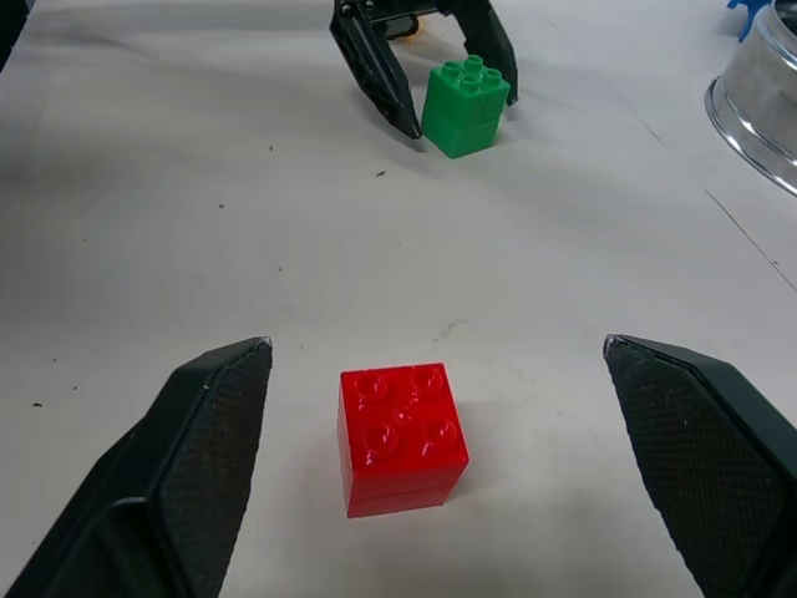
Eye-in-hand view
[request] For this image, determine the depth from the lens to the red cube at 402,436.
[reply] 0.127 metres
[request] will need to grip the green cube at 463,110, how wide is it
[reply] 0.043 metres
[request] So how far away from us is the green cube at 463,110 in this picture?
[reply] 0.255 metres
